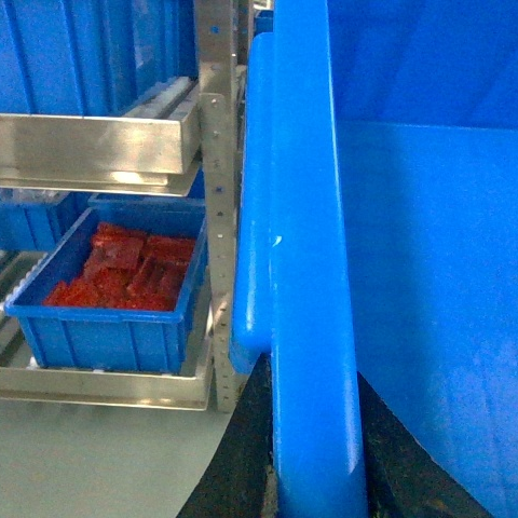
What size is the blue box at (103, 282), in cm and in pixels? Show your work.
Physical size ≈ 36.5 cm
Edges: (28, 279), (200, 287)
Size in the image = √((200 - 28)² + (287 - 279)²) = 172 px
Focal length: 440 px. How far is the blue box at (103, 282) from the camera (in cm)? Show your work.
Depth = focal length · physical size / size in the image = 440 · 36.5 / 172 = 93.4 cm
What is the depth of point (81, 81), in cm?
53.8
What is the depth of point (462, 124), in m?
0.318
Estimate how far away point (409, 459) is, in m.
0.068
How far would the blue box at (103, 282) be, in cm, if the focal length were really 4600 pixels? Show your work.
Depth = focal length · physical size / size in the image = 4600 · 36.5 / 172 = 976.2 cm
